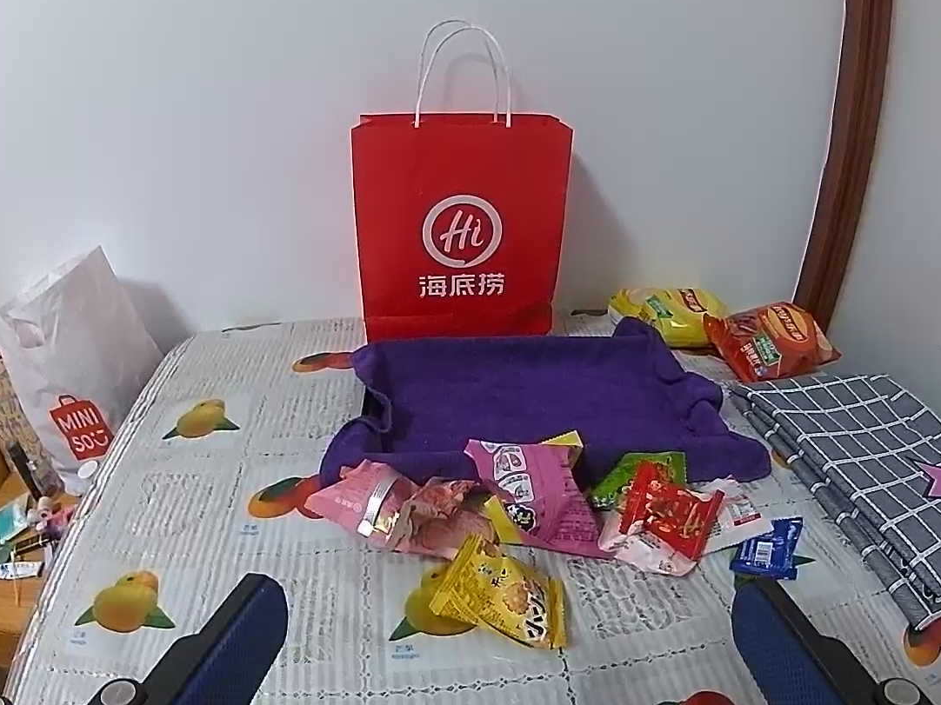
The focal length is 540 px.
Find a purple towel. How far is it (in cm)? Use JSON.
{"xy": [618, 389], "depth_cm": 57.8}
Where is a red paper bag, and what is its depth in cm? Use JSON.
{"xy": [459, 197], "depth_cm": 51.9}
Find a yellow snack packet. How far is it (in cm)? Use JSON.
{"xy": [483, 585], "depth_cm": 31.3}
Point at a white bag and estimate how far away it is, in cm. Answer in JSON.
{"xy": [77, 350], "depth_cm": 48.3}
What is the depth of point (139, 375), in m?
0.581
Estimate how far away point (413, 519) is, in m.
0.340
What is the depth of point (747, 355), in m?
0.601
